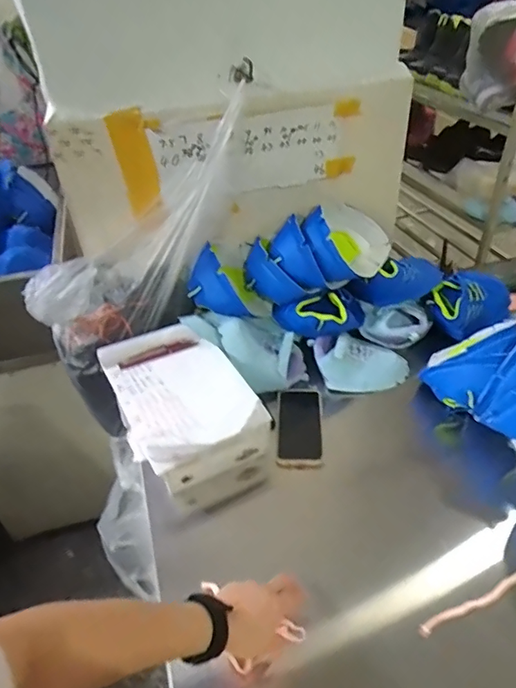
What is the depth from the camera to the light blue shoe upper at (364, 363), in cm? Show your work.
Edge pixels: (320, 374), (406, 360)
True size parallel to the image plane ≈ 16.4 cm
Apparent size = sqrt((406 - 320)^2 + (374 - 360)^2) = 87 px
Focal length ≈ 500 px
Depth = focal length * true size / apparent size = 500 * 16.4 / 87 = 94.3 cm
